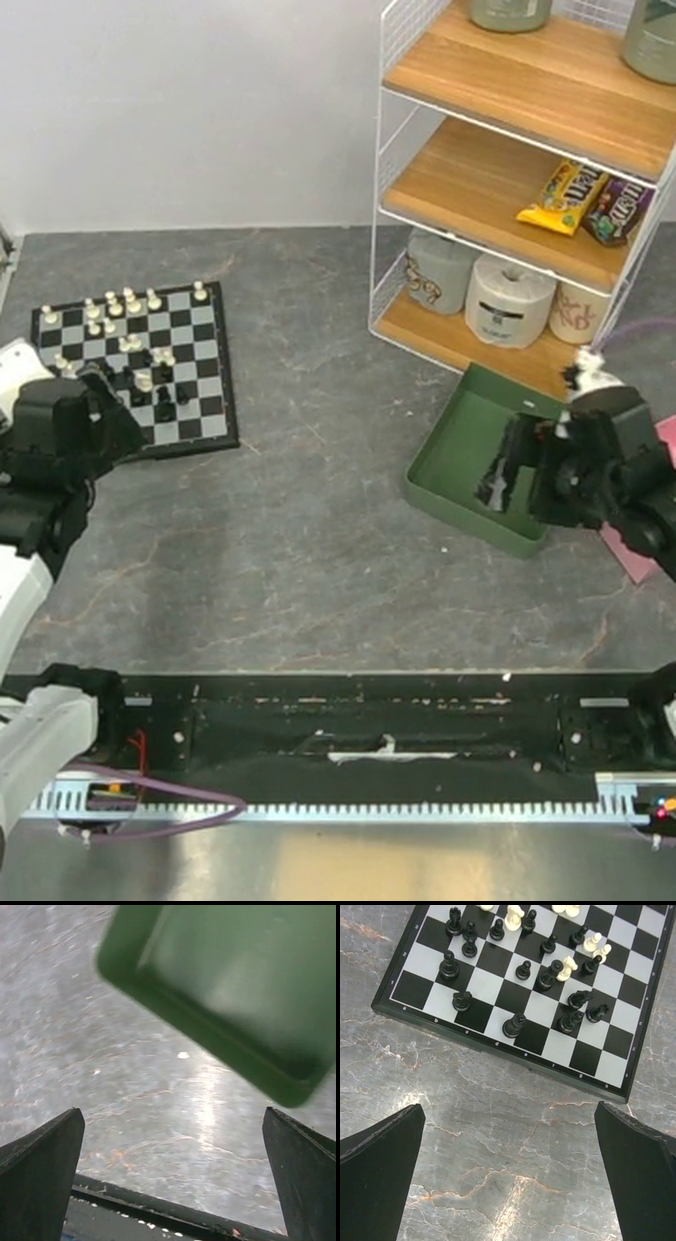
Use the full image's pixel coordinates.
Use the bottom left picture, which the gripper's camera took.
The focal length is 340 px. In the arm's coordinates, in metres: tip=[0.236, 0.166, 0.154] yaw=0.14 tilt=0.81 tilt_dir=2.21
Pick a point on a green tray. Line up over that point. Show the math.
Green tray: pixel (198, 1038)
Where the gripper would land: (236, 1077)
Offset right in the image ≈ -0.033 m
Offset up in the image ≈ 0.026 m
Image right, in the arm's axes = (cos(yaw), sin(yaw)) = (cos(0.14), sin(0.14)) = (0.990, 0.140)
Image up, in the arm's axes = (-sin(yaw), cos(yaw)) = (-0.140, 0.990)
Move = offset right * image right + offset up * image up = -0.033 * (0.990, 0.140) + 0.026 * (-0.140, 0.990) = (-0.036, 0.021) m
New position = tip + move = (0.236, 0.166) + (-0.036, 0.021) = (0.200, 0.187) m
Distance to move = sqrt((-0.036)^2 + 0.021^2) = 0.042 m
Lined up already (within 0.02 m)? 0.042 >= 0.02, so no
